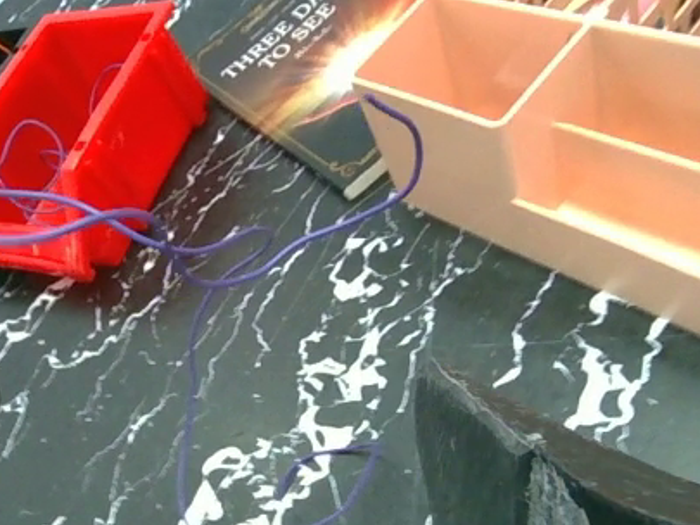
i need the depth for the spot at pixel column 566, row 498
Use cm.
8.6 cm
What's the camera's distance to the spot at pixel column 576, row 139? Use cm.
32.7 cm
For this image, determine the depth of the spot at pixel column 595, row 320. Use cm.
33.9 cm
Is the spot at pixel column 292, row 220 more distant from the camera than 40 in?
No
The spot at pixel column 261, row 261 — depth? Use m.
0.421 m
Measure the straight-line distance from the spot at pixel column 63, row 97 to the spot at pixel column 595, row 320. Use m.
0.390 m
